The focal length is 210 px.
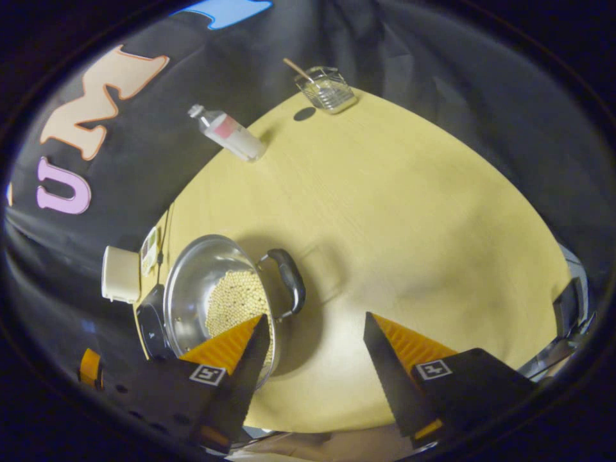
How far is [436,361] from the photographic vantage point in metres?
0.061

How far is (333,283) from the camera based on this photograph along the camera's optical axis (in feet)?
0.780

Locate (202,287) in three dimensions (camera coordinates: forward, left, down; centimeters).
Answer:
(31.8, 18.8, 11.3)

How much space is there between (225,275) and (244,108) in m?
0.474

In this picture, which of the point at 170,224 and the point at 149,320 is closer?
the point at 149,320

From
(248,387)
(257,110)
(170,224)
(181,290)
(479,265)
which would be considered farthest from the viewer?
(170,224)

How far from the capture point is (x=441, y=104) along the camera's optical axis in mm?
469

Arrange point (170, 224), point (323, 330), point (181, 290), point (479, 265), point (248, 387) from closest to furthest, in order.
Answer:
point (248, 387) → point (479, 265) → point (323, 330) → point (181, 290) → point (170, 224)

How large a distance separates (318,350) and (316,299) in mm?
76

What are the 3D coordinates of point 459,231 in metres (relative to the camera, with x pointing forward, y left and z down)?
(0.180, -0.164, -0.001)

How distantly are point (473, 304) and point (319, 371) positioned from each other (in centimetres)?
20.1

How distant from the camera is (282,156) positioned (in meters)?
0.371

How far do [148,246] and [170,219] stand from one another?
0.163 meters

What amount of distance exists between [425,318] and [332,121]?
386 mm

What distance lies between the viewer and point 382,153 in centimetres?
26.3

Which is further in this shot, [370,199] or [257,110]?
[257,110]

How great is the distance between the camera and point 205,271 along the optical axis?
31.1 cm

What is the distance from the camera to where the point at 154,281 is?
1.673ft

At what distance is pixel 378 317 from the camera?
0.131 metres

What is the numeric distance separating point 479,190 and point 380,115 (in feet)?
0.711

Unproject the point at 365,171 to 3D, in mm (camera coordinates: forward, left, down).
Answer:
(268, -79, -95)

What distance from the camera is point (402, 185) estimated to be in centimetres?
23.4
